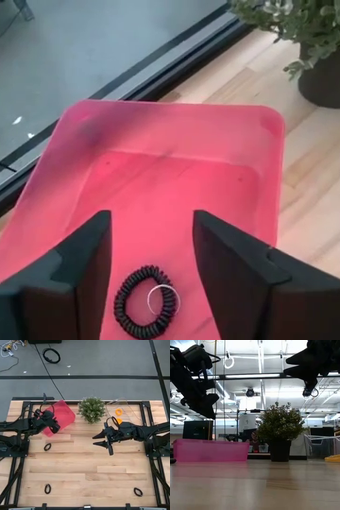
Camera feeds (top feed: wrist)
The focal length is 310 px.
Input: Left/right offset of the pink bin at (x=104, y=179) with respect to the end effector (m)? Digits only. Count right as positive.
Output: -0.033
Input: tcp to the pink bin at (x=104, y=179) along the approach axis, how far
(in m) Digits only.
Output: 0.196
